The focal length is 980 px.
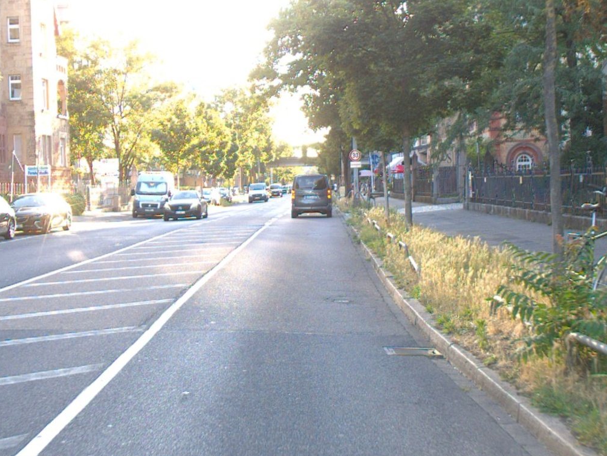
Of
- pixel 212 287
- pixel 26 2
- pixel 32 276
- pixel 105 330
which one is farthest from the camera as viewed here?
pixel 26 2

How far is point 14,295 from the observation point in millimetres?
14099

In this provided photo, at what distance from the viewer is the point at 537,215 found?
89.7 feet

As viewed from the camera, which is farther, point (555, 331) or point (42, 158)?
point (42, 158)

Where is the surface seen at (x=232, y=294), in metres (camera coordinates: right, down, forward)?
(-1.02, 0.91, 14.03)

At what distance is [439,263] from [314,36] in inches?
296

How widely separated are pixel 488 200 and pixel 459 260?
2205 cm

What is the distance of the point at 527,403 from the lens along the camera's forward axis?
686cm

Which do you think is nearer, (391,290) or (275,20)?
(391,290)

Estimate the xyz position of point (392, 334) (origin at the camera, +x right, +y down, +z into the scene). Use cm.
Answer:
(94, 108, 1047)

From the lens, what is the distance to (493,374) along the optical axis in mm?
7738

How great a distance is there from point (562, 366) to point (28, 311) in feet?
24.1

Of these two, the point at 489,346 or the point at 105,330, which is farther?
the point at 105,330

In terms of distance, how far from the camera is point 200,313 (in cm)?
1186

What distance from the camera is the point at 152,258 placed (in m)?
20.8

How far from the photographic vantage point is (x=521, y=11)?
38409 mm

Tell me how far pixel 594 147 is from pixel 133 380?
3204 centimetres

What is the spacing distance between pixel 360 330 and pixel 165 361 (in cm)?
289

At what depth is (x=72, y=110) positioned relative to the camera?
77.7 m

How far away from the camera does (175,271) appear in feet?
57.4

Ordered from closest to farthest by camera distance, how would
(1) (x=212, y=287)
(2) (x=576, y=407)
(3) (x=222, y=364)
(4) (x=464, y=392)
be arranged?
(2) (x=576, y=407) < (4) (x=464, y=392) < (3) (x=222, y=364) < (1) (x=212, y=287)

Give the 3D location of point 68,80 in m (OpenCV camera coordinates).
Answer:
(-16.93, -10.10, 69.71)

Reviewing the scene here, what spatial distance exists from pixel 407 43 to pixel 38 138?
45.0 metres
